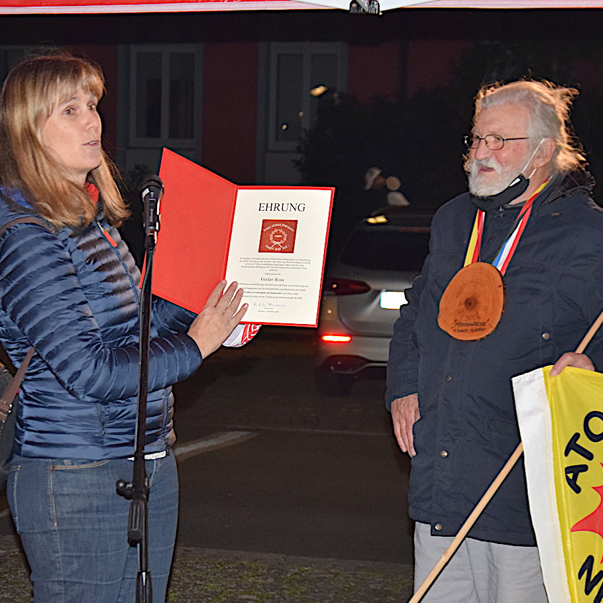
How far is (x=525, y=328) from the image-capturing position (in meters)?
3.28

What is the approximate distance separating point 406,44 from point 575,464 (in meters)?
20.3

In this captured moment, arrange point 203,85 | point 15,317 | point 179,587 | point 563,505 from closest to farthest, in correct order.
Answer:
point 15,317, point 563,505, point 179,587, point 203,85

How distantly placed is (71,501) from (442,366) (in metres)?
1.30

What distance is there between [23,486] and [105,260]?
0.65 m

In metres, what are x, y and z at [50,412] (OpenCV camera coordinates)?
(-0.68, 0.30, 2.78)

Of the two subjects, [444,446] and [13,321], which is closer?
[13,321]

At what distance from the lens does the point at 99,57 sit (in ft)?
80.5

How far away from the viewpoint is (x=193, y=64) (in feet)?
80.3

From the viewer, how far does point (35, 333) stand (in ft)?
8.66

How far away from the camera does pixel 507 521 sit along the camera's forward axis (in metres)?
3.32

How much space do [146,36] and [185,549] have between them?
2012cm

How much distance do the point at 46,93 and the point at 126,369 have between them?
2.61 ft

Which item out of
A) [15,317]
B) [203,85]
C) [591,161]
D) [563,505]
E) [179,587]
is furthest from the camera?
[203,85]

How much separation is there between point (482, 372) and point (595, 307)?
1.35 feet

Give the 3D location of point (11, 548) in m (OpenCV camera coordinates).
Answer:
(-1.68, 1.43, 5.94)

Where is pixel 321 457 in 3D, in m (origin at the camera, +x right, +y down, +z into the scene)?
(0.16, 1.28, 8.45)

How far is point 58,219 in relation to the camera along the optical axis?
2.72 metres

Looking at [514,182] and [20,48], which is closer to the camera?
[514,182]

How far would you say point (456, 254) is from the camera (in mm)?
3571

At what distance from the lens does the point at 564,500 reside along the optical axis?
10.4 ft

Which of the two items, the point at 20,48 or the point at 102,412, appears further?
the point at 20,48

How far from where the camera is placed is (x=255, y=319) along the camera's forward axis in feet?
10.1
